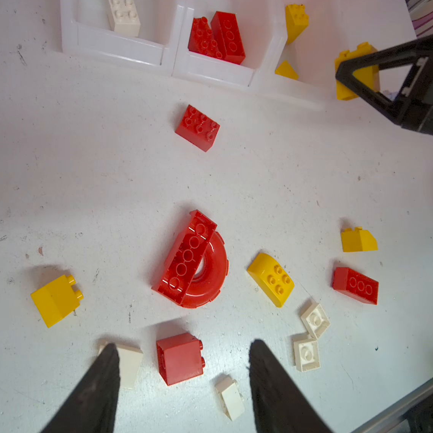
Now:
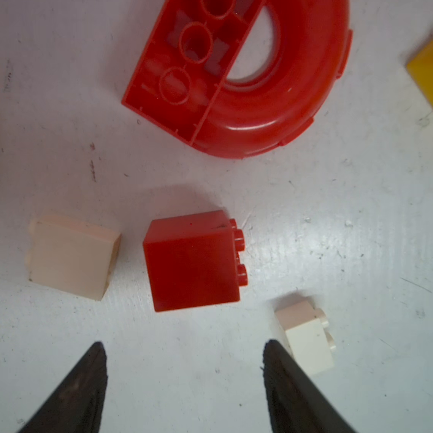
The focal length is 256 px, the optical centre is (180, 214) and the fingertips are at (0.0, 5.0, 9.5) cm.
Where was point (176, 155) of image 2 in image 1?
[168, 307]
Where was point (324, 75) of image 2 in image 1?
[221, 275]
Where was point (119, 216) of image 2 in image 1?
[139, 339]
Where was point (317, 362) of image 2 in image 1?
[237, 409]
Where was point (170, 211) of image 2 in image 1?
[165, 334]
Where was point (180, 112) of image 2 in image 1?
[176, 292]
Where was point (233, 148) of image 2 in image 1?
[192, 304]
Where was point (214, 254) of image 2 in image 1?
[190, 351]
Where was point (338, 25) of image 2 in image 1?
[224, 260]
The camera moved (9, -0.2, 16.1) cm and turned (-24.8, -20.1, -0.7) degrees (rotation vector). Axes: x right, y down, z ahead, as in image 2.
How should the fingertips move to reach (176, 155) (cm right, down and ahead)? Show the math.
In image 1: (168, 307)
Lens distortion: small
Without the rotation = (168, 307) rotated by (24.8, 20.1, 0.7) degrees = (259, 193)
Shift in x = 259 - 176 = 83 px
Pixels from centre = 259 - 180 = 79 px
Depth = (focal length · move right - pixels from centre · move ahead) / shift = (256 · 9 - 79 · 16.1) / 83 = (2304 - 1271.9) / 83 = 1032.1 / 83 = 12.4 cm
Right of the camera ≈ -0.2 cm
Down from the camera ≈ -2.6 cm
From the fingertips = (right, down, depth) - fingertips = (-0.2, -2.6, 12.4) - (0.0, 5.0, 9.5) = (-0.2, -7.6, 2.9) cm
Is that point where the fingertips would close? no
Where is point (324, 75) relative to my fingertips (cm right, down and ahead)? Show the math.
In image 1: (221, 275)
Lens distortion: small, but non-square pixels can throw off triangulation
Depth ≈ 10.8 cm
Right of the camera ≈ 6.1 cm
Down from the camera ≈ -5.5 cm
From the fingertips = (right, down, depth) - fingertips = (6.1, -5.5, 10.8) - (0.0, 5.0, 9.5) = (6.1, -10.5, 1.3) cm
Is that point where the fingertips would close? no
